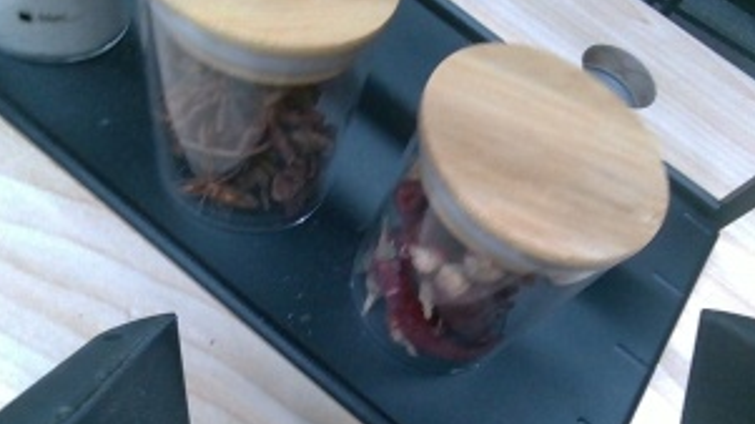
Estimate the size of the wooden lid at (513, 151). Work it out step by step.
Real size ≈ 6.4 cm
Endpoints: (423, 101), (655, 230)
Size in the image = √((655 - 423)² + (230 - 101)²) = 265 px
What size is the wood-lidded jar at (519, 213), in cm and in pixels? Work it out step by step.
Real size ≈ 9.7 cm
Endpoints: (457, 368), (579, 68)
Size in the image = √((579 - 457)² + (368 - 68)²) = 324 px
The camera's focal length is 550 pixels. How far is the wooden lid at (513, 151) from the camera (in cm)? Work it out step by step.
Depth = focal length · real size / size in the image = 550 · 6.4 / 265 = 13.3 cm
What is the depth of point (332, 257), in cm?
20.2
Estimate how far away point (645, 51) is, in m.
0.343
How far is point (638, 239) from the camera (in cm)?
12.8
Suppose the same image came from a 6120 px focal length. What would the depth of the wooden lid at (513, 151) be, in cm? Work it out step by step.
Depth = focal length · real size / size in the image = 6120 · 6.4 / 265 = 147.8 cm
